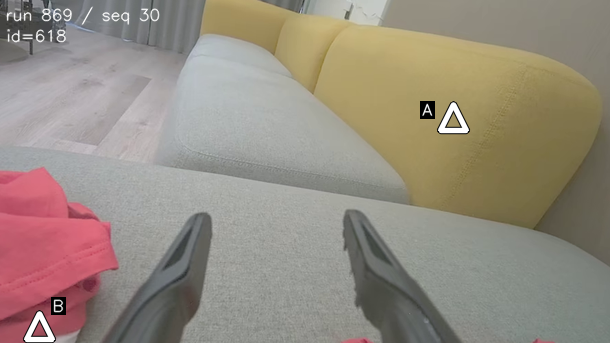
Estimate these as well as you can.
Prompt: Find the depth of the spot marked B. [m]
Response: Around 0.167m.

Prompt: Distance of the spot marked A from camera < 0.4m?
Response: Nope

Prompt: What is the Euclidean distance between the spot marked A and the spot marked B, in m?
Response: I get 0.815m.

